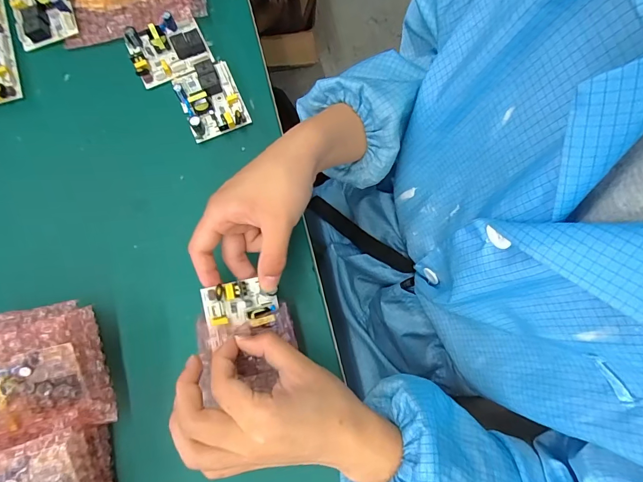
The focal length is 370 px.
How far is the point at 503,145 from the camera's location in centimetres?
25.6

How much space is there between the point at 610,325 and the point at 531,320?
5.8 centimetres

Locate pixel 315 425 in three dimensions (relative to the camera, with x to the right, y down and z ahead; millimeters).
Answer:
(-4, 125, 253)

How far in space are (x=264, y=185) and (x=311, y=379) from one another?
14.8 centimetres

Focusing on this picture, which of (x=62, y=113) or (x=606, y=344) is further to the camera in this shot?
(x=62, y=113)

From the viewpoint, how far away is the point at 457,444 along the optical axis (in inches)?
11.80

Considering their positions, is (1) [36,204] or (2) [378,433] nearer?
(2) [378,433]

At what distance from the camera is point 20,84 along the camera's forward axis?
15.94 inches

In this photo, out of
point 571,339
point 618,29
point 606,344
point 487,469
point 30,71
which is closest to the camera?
point 618,29

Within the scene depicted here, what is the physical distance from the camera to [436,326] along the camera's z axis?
1.296 feet

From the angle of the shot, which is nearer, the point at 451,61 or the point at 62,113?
the point at 451,61

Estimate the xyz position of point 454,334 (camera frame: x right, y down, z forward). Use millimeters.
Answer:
(134, 95, 377)

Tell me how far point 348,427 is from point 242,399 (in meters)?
0.078

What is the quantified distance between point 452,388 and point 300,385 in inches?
12.16

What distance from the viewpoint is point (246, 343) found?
284 mm

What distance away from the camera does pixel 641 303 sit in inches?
6.87

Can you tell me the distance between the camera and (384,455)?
269 mm

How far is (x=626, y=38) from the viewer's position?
17.9 cm

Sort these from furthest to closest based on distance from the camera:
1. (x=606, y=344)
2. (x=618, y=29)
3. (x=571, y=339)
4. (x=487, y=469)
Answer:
1. (x=487, y=469)
2. (x=571, y=339)
3. (x=606, y=344)
4. (x=618, y=29)

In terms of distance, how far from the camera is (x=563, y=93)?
20.9 cm

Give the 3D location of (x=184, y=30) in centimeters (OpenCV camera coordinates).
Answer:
(-15.6, -24.0, 42.3)

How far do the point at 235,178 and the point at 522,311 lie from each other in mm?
241

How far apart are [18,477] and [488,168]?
1.316 ft
